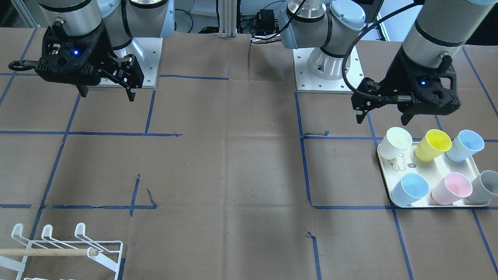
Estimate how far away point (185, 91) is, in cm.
105.0
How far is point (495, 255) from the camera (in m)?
0.824
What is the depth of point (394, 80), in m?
0.504
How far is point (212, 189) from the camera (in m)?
0.876
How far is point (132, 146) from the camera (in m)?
0.938
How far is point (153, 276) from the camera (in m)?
0.758
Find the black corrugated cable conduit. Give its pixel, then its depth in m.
(358, 93), 0.556 m
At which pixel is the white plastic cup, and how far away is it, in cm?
(396, 140), 94.3 cm
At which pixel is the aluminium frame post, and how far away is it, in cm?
(227, 9), 109.0 cm
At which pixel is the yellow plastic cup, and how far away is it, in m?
(434, 142), 0.933 m
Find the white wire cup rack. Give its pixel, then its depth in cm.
(80, 277), 74.8 cm
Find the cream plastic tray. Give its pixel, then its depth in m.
(432, 170), 0.942 m
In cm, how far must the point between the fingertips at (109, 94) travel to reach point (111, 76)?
8.0
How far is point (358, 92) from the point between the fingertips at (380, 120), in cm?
10.2
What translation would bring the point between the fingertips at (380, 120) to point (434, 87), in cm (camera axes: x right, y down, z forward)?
5.7, -4.5, -8.6
